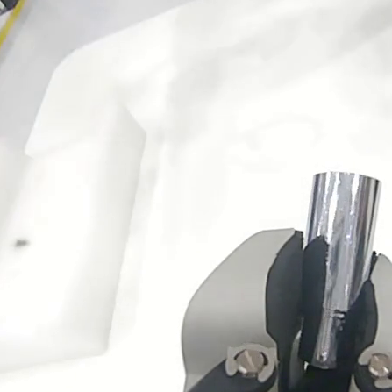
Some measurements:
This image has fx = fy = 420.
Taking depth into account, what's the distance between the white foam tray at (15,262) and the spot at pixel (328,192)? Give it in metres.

about 0.374 metres

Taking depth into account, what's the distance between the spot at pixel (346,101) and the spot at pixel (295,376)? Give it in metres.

about 0.328 metres

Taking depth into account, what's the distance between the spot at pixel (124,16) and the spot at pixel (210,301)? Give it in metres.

about 2.748 metres

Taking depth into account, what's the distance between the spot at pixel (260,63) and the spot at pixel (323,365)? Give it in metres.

about 0.430 metres

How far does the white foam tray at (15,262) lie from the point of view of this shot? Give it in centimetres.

about 41.9 centimetres

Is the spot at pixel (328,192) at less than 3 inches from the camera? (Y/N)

N

